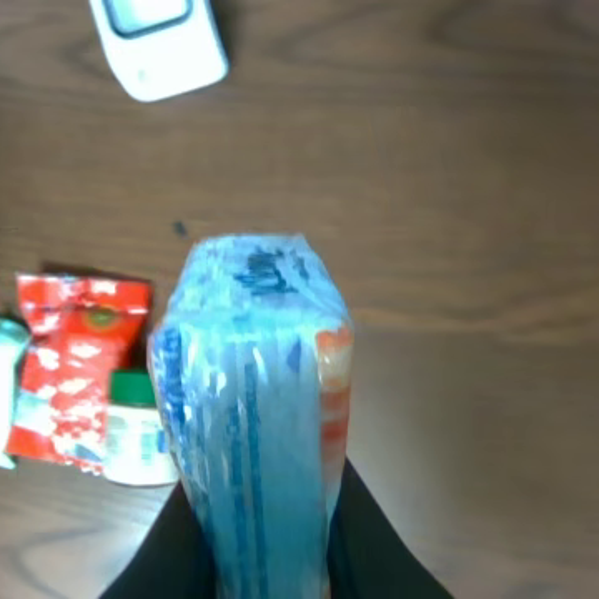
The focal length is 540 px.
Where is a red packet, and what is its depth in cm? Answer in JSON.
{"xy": [85, 313], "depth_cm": 45.8}
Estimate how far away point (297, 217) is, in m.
0.460
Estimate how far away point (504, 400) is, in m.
0.419
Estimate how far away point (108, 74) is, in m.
0.504
